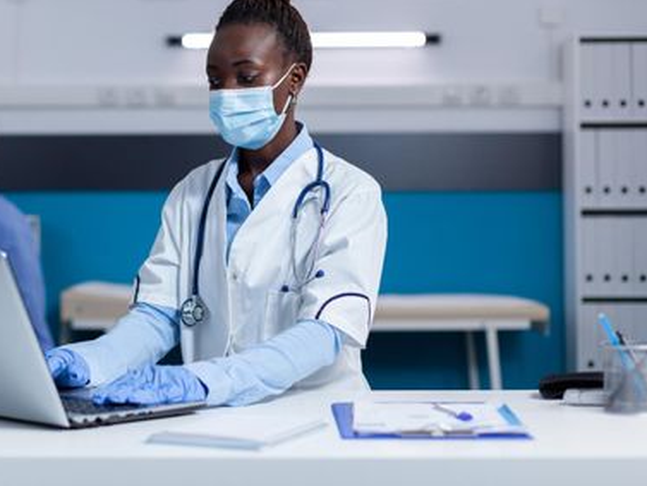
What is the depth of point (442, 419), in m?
1.26
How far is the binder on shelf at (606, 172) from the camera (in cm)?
443.8
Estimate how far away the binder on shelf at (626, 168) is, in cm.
444.1
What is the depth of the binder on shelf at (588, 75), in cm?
444.1
